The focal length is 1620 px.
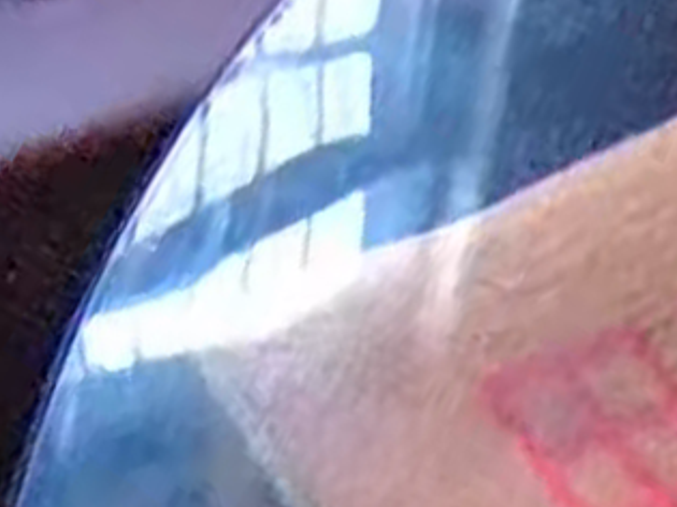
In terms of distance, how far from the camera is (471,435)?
430mm

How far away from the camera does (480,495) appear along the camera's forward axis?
0.420 m

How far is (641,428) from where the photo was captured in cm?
43.8

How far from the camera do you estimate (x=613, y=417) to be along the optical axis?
1.441 feet

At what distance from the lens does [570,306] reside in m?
0.459

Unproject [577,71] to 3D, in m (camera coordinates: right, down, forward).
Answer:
(0.153, -0.118, 1.068)

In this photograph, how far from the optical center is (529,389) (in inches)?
17.36

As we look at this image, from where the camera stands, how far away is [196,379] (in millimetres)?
421

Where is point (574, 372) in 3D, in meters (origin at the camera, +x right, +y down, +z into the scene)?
(0.063, 0.032, 0.446)

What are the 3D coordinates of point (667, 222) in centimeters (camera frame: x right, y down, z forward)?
(9.4, -0.9, 48.0)

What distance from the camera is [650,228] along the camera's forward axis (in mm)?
478

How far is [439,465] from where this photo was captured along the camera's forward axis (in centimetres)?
42.2
